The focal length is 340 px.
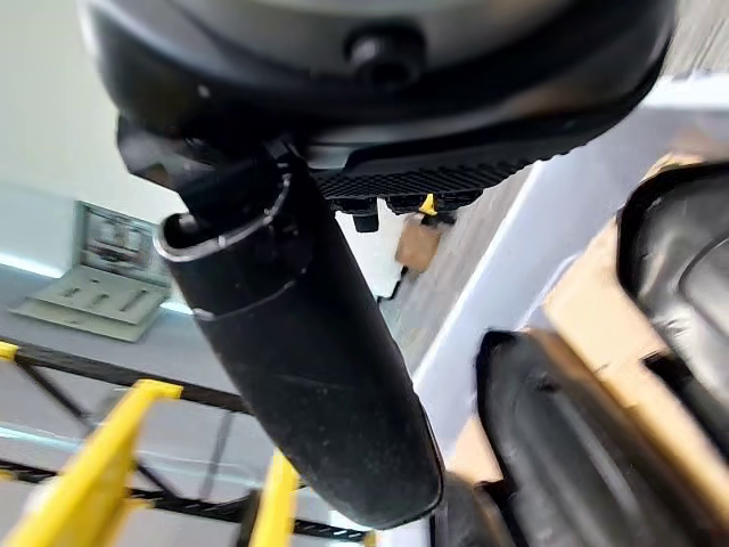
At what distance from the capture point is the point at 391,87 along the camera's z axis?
0.048 meters

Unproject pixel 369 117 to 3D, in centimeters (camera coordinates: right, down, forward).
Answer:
(0.1, -2.5, 5.2)

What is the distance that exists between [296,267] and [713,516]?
0.293 m

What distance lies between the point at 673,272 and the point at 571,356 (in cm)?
10.9

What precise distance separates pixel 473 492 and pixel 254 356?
0.391m

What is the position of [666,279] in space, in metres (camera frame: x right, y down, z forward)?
(0.238, -0.004, 0.270)

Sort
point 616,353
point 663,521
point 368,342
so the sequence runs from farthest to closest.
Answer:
point 616,353 → point 663,521 → point 368,342

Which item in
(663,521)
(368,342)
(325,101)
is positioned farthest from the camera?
(663,521)

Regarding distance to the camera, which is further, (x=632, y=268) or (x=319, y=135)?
(x=632, y=268)

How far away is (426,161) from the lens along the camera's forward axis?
64 mm

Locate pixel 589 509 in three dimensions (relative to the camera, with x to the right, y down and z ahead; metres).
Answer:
(0.153, 0.154, 0.233)

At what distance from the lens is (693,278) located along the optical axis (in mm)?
252

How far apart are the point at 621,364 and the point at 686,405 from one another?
54 mm

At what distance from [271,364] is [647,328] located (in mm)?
317

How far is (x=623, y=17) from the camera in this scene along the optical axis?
0.149ft

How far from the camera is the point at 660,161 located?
0.289 m

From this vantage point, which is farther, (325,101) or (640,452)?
(640,452)

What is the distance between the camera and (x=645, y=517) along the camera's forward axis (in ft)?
0.682

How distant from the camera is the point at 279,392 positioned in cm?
6.8

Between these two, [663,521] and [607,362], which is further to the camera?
[607,362]

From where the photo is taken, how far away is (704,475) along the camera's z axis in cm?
20.6

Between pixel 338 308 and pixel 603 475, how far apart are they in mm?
273

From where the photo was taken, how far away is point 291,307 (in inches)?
2.43
